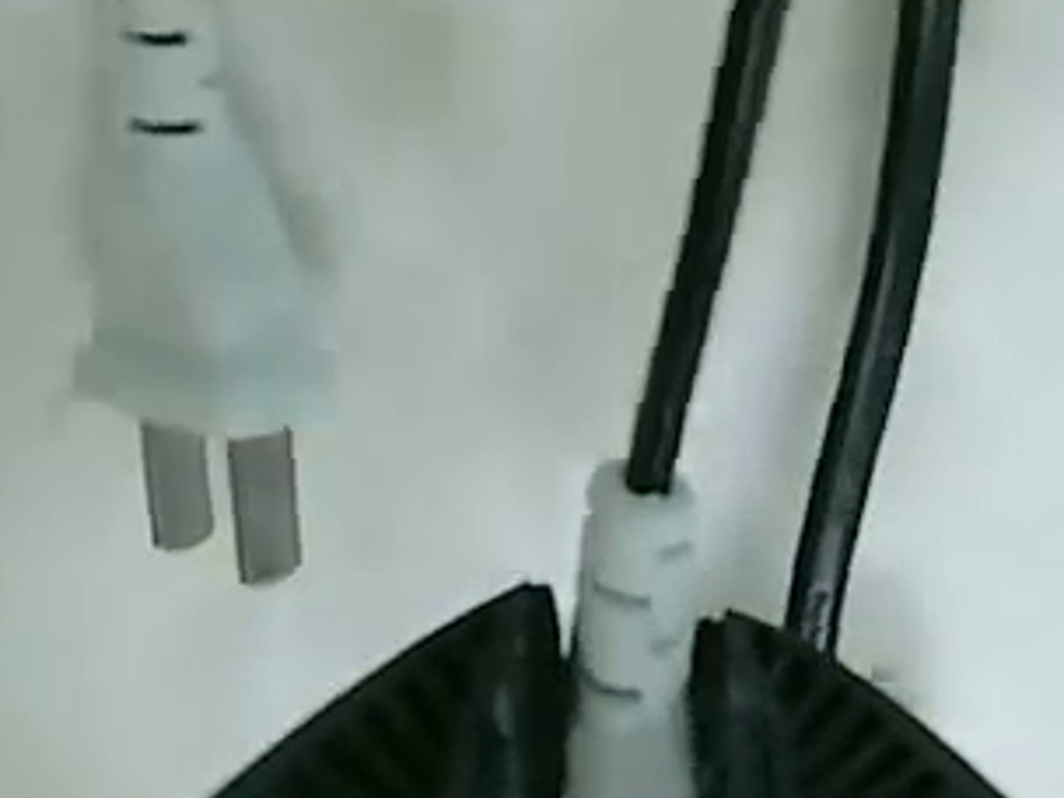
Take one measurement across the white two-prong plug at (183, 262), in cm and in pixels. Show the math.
True span ≈ 1.9 cm
Edges: (90, 258), (303, 268)
Span in the image = √((303 - 90)² + (268 - 258)²) = 213 px
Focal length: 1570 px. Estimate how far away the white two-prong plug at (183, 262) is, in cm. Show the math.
Depth = focal length × true span / span in the image = 1570 × 1.9 / 213 = 14.0 cm
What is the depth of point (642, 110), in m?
0.13
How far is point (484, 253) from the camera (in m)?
0.14
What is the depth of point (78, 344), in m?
0.15
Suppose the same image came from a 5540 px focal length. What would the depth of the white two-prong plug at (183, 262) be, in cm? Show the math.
Depth = focal length × true span / span in the image = 5540 × 1.9 / 213 = 49.4 cm
